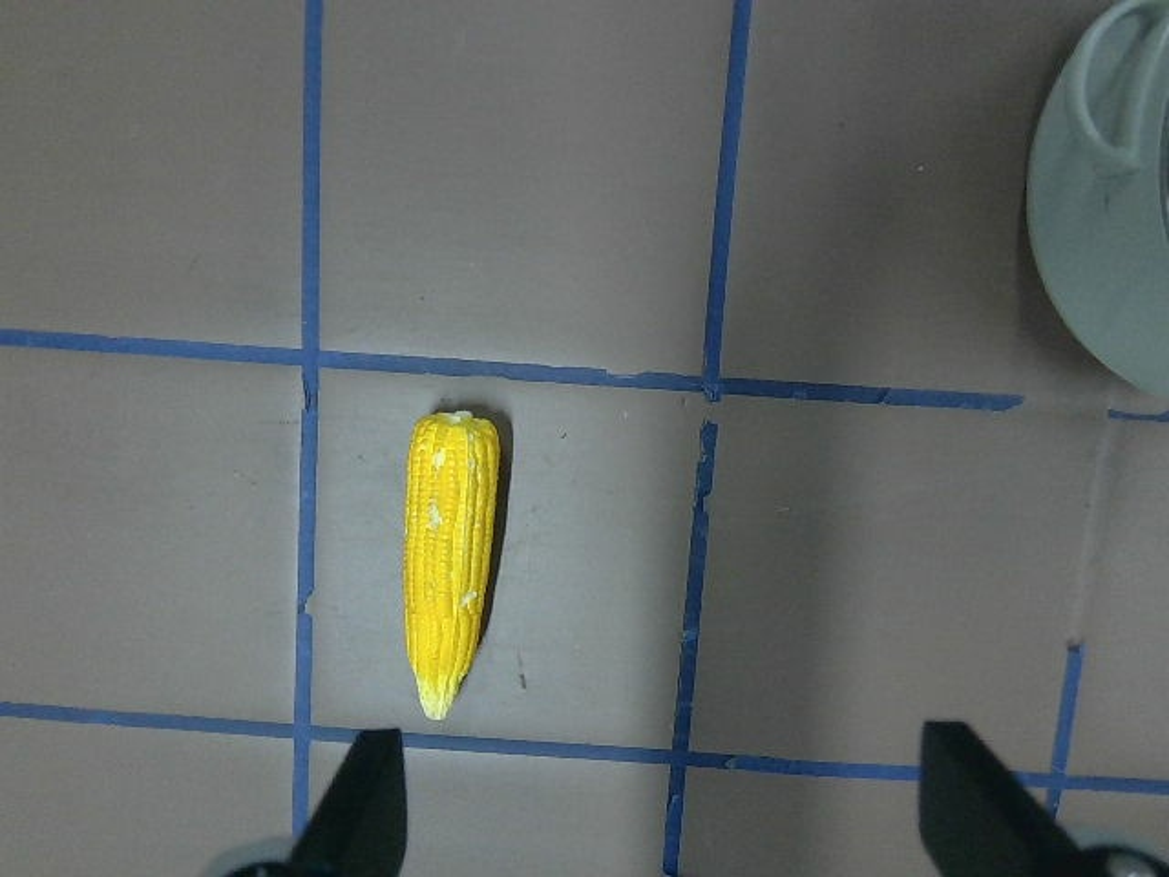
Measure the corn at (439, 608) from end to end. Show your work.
Physical size ≈ 17.7 cm
Endpoints: (430, 716), (458, 413)
Apparent size = √((458 - 430)² + (716 - 413)²) = 304 px
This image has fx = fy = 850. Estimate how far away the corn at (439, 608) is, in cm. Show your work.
Distance from the camera = focal length × physical size / apparent size = 850 × 17.7 / 304 = 49.5 cm
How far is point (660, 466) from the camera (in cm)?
50.0
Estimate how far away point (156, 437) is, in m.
0.501
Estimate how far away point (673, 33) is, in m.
0.461
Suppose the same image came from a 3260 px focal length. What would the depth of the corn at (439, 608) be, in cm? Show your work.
Distance from the camera = focal length × physical size / apparent size = 3260 × 17.7 / 304 = 189.8 cm
